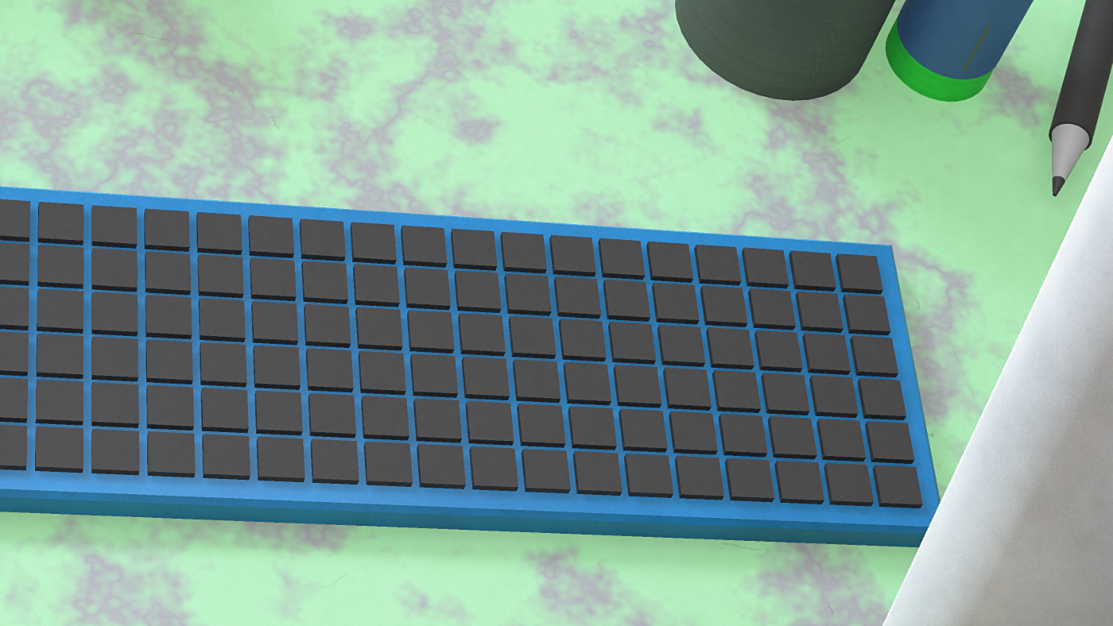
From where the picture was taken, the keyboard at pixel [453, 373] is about 1.028 m away.
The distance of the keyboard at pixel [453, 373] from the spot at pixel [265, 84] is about 0.154 m.
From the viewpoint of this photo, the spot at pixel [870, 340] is 1.082 m away.
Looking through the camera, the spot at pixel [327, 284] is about 1.037 m away.
